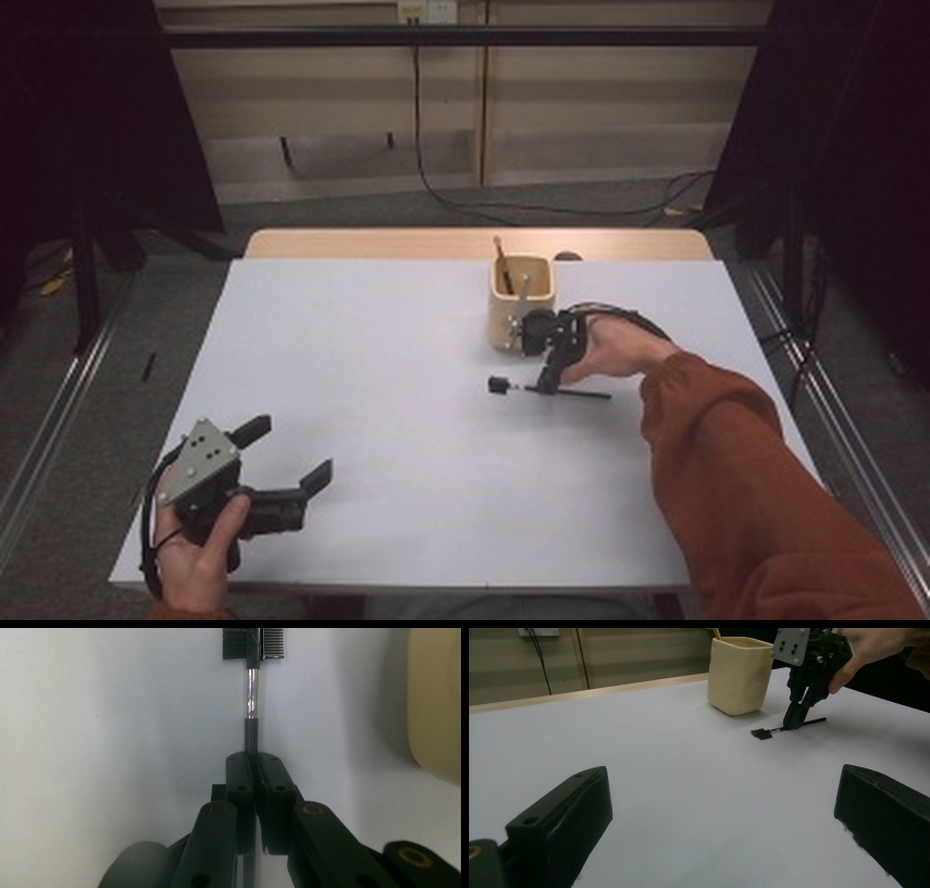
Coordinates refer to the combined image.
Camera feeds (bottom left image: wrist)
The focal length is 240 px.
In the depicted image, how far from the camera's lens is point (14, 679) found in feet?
0.347

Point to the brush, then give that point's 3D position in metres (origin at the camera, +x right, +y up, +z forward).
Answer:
[250,687], at (0.009, 0.030, 0.101)

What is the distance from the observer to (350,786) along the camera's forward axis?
0.358 feet

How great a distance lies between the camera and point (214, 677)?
10.2cm

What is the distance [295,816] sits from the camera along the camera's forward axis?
2.60 inches

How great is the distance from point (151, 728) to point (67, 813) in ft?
0.206

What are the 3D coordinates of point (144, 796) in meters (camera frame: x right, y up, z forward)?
(-0.041, -0.019, 0.114)

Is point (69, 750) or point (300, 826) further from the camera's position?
point (69, 750)

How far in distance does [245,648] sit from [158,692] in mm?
43

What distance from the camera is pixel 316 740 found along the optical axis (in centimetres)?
10.6

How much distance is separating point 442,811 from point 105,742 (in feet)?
0.530

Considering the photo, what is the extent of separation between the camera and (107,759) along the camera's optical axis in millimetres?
111

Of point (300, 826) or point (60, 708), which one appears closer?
point (300, 826)

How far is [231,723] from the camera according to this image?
4.17 inches

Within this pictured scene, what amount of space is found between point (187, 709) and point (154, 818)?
5.6cm

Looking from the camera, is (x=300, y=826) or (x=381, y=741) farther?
(x=381, y=741)

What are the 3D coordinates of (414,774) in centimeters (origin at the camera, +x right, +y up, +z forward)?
(8.5, -0.8, 10.7)

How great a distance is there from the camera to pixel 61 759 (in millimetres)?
112
